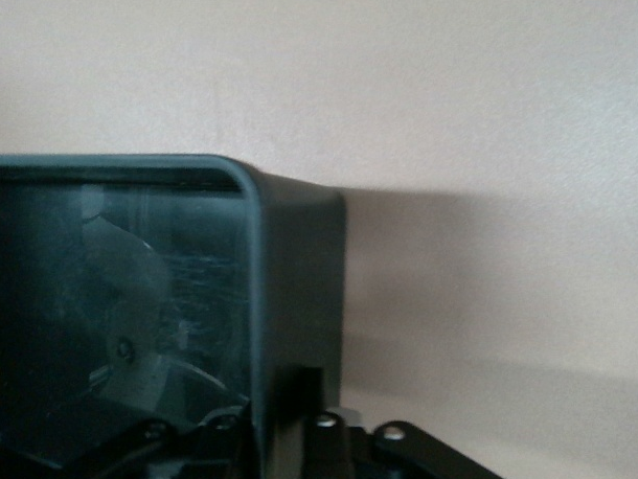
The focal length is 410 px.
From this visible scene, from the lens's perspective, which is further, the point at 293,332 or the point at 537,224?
the point at 537,224

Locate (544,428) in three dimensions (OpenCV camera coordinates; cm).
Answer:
(10.1, 8.5, 17.9)

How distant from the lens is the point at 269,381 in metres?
0.11

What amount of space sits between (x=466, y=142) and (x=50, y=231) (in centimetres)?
22.4

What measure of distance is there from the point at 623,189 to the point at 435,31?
0.332ft

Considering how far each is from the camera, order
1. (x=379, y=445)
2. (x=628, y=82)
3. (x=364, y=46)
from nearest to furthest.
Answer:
(x=379, y=445) < (x=628, y=82) < (x=364, y=46)

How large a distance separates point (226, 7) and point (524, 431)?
25.5 cm

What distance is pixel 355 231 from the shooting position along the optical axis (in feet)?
0.65

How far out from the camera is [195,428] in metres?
0.22

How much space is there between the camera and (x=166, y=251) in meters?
0.21

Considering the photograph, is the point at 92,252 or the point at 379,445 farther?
the point at 92,252

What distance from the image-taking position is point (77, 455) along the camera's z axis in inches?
8.47

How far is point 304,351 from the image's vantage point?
139 mm

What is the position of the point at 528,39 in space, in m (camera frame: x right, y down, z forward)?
(0.086, -0.082, 0.164)

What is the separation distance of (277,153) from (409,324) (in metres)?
0.11

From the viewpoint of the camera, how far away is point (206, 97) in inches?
8.77

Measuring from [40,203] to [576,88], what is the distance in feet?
0.89

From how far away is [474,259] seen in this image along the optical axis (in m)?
0.18

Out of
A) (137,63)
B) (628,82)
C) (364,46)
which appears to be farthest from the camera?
(137,63)

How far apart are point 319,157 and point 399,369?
0.11 m

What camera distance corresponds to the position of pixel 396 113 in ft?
0.61

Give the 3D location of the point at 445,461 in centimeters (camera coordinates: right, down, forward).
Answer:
(3.0, 5.4, 9.7)
